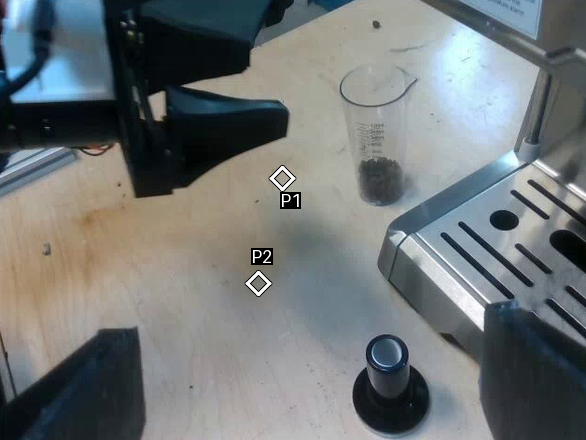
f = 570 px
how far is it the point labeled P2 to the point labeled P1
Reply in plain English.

approx 4.7 inches

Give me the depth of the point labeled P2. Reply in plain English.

Estimated at 18.3 inches.

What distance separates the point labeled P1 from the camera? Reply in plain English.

I'd say 21.3 inches.

